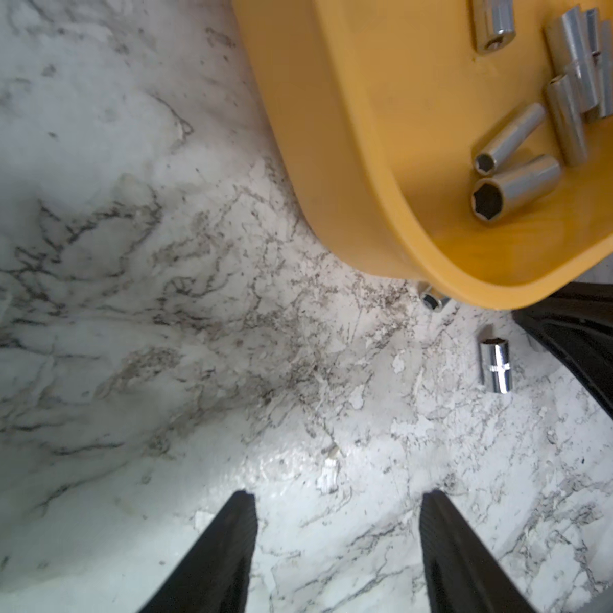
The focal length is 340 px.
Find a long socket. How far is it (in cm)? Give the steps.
Location: (511, 137)
Opposite edges: (477, 172), (541, 105)
Span in pixels = sqrt((541 - 477)^2 + (172 - 105)^2) = 93 px
Actual span: about 4.6 cm
Distance = focal length * actual span / span in pixels = 340 * 4.6 / 93 = 16.8 cm
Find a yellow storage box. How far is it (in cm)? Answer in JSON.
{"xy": [384, 96], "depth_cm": 13.8}
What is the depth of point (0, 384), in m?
0.09
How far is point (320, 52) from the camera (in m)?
0.07
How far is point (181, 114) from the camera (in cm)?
10.7
